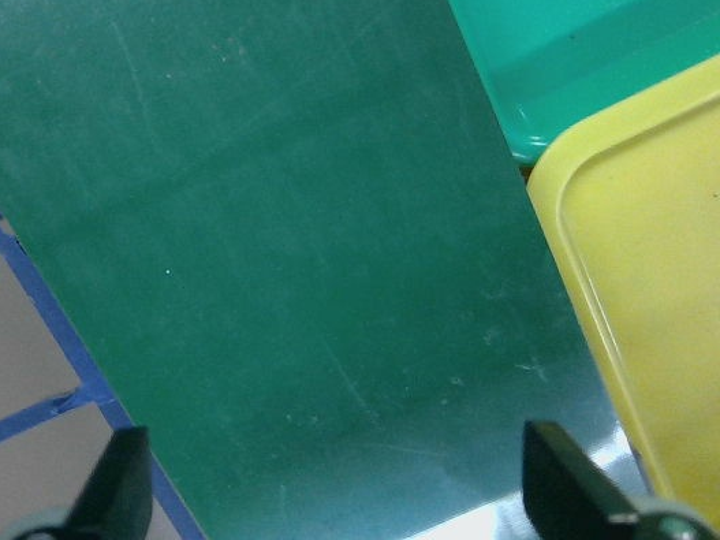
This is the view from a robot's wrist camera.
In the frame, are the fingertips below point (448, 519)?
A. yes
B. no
B

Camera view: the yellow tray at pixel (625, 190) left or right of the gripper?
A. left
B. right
B

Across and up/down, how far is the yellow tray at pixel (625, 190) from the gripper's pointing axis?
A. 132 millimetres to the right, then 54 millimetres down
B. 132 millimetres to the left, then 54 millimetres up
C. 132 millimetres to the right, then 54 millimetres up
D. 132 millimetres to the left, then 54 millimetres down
C

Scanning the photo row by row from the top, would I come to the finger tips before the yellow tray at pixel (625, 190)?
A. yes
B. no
B

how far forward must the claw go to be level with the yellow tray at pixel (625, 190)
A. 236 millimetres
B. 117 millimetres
B

